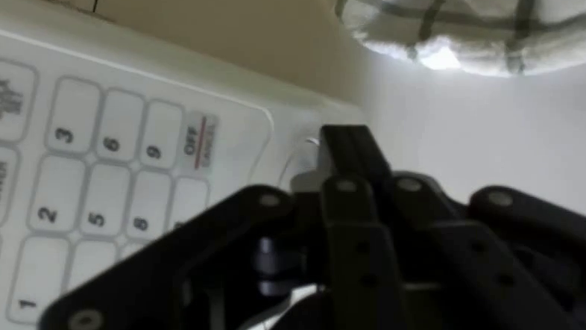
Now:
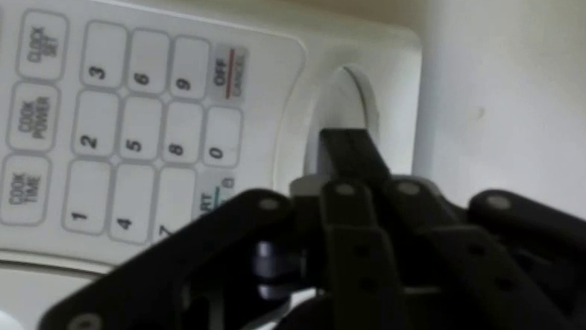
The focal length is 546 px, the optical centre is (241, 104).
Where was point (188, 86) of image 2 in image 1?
[158, 154]
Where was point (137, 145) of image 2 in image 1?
[100, 219]
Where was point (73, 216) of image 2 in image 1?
[21, 304]
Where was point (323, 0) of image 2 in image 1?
[244, 60]
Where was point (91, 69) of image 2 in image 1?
[58, 131]
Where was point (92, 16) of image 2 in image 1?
[65, 71]
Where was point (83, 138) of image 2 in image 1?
[42, 210]
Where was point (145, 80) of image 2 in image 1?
[114, 145]
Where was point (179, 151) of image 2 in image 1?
[143, 226]
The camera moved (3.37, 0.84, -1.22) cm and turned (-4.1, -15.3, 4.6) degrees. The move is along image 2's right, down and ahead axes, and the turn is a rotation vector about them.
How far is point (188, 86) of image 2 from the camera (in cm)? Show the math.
In image 1: (158, 154)
Lens distortion: small
With the camera's turn undone = (158, 154) rotated by (4.1, 15.3, -4.6) degrees = (307, 115)
Disparity in x = 307 - 188 = 119 px
Pixels from centre = 307 - 241 = 66 px
Depth = (focal length × move right - pixels from centre × move ahead) / disparity = (546 × 3.37 - 66 × (-1.22)) / 119 = (1840.02 - (-80.52)) / 119 = 1920.54 / 119 = 16.1 cm
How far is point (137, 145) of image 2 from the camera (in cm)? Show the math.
In image 1: (100, 219)
Lens distortion: small
With the camera's turn undone = (100, 219) rotated by (4.1, 15.3, -4.6) degrees = (257, 180)
Disparity in x = 257 - 137 = 120 px
Pixels from centre = 257 - 241 = 16 px
Depth = (focal length × move right - pixels from centre × move ahead) / disparity = (546 × 3.37 - 16 × (-1.22)) / 120 = (1840.02 - (-19.52)) / 120 = 1859.54 / 120 = 15.5 cm
